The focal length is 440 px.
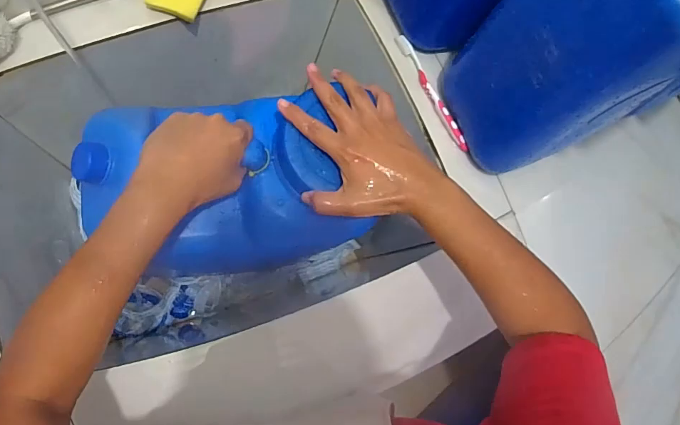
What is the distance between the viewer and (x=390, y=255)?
925 mm

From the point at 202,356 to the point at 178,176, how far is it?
219 mm

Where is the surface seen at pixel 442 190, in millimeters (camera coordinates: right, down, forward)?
(93, -17, 390)

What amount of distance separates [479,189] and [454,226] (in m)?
0.21

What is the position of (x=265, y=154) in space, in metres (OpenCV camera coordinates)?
(-0.072, -0.056, 0.421)

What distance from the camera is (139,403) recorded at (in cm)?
42.0

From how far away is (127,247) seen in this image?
1.026 ft

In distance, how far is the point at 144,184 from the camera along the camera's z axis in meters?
0.33

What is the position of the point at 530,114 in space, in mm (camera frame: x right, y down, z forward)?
(207, -94, 432)

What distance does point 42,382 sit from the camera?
24.5 centimetres

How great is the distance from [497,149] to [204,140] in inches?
13.69

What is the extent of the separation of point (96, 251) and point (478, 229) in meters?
0.32

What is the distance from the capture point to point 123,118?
38.7 centimetres

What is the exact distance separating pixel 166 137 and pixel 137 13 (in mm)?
297

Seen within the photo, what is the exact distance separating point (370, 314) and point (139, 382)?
26.7cm

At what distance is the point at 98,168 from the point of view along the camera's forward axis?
0.35 meters

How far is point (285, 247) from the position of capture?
0.46 meters

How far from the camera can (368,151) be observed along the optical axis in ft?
1.28
